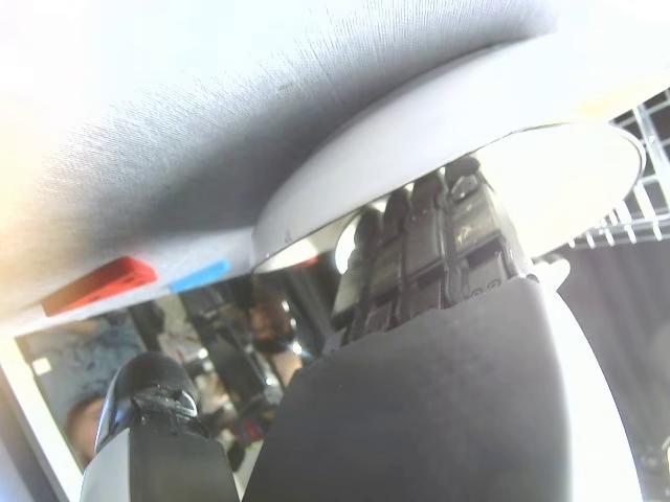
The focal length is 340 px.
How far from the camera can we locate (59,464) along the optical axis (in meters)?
0.40

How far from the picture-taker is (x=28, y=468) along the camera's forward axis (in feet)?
1.21

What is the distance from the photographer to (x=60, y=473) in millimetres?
390
